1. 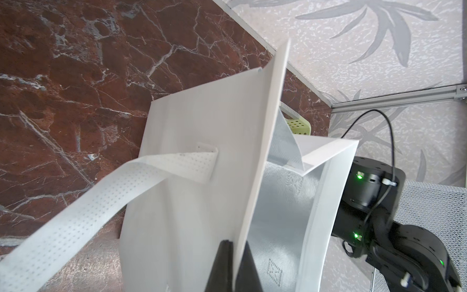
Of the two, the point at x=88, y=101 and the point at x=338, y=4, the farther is the point at x=338, y=4.
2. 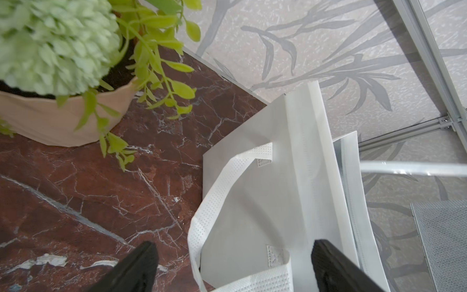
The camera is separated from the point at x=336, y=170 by 160 millimeters.
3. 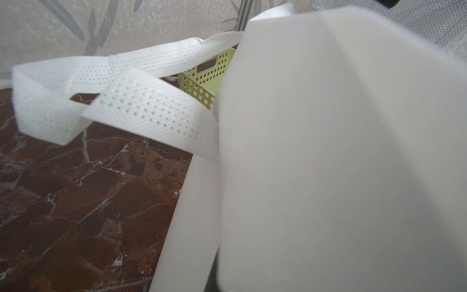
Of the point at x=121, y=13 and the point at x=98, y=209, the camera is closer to the point at x=98, y=209.
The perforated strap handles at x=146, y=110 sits 67 millimeters from the camera.
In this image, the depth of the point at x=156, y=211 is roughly 267 millimeters.
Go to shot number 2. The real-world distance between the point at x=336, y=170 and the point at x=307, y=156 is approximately 30 millimeters.
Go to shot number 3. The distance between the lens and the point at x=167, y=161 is 324 millimeters.
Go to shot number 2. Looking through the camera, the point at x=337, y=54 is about 499 millimeters away.
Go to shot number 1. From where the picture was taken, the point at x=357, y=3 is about 381 millimeters away.
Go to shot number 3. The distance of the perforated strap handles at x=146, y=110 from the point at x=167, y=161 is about 275 millimeters.
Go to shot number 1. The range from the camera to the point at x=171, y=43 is 345 millimeters.
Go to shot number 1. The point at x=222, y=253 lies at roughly 81 millimeters from the camera.
